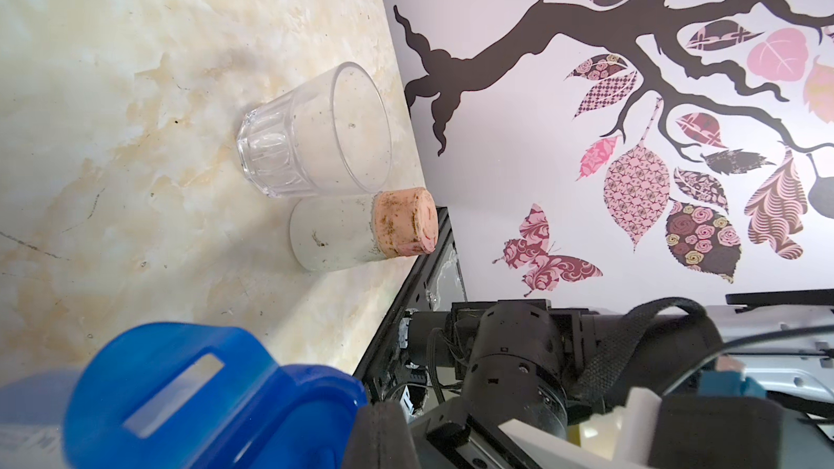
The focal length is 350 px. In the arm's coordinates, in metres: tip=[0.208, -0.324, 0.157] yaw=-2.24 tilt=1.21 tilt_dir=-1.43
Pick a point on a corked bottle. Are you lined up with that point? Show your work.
Corked bottle: pixel (343, 231)
Where the gripper would land if lowered vertically: (90, 387)
Error right in the image ≈ 0.130 m
Error up in the image ≈ 0.094 m
Image right, in the arm's axes = (cos(yaw), sin(yaw)) = (cos(-2.24), sin(-2.24)) = (-0.620, -0.784)
Image up, in the arm's axes = (-sin(yaw), cos(yaw)) = (0.784, -0.620)
Move = error right * image right + error up * image up = 0.130 * (-0.620, -0.784) + 0.094 * (0.784, -0.620) = (-0.007, -0.160) m
Goal = tip + move = (0.208, -0.324) + (-0.007, -0.160) = (0.201, -0.484) m
Distance to move = sqrt((-0.007)^2 + (-0.160)^2) = 0.160 m
Lined up (within 0.02 m)? 0.160 >= 0.02, so no
